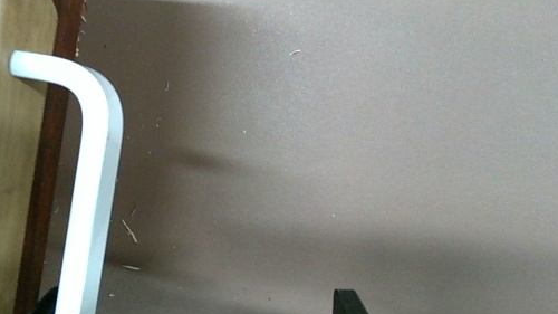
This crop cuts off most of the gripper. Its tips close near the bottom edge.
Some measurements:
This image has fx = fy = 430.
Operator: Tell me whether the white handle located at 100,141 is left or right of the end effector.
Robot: left
